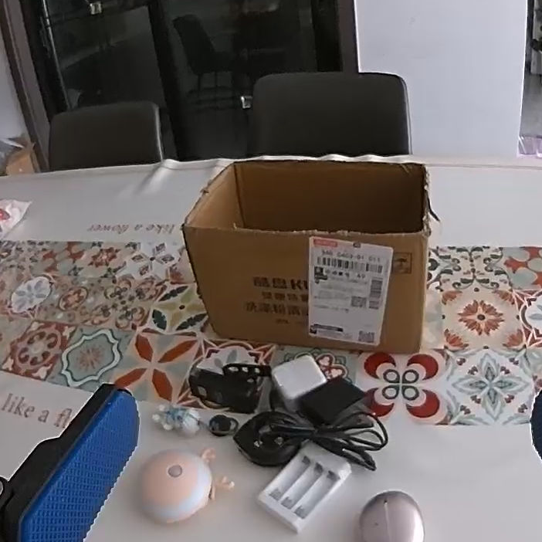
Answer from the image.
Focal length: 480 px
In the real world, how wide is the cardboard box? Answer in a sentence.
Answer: The physical width of the cardboard box comes out to 22.9 centimetres.
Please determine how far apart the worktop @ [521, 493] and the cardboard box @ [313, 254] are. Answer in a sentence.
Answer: The worktop and the cardboard box sit about 28.6 centimetres from each other.
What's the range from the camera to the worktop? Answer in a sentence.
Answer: The range from the camera to the worktop is 34.9 centimetres.
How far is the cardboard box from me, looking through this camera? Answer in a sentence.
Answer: From the viewpoint of this photo, the cardboard box is 43.2 centimetres away.
